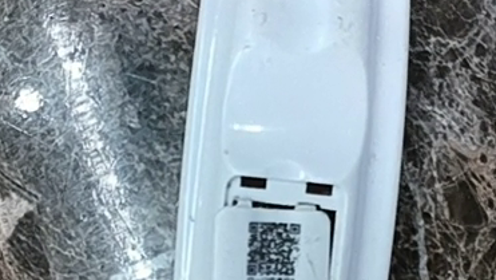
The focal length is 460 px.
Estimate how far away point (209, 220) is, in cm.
9.5
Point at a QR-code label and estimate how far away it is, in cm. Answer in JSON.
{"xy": [272, 241], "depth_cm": 9.1}
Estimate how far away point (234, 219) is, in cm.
9.1
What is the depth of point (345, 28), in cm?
9.2
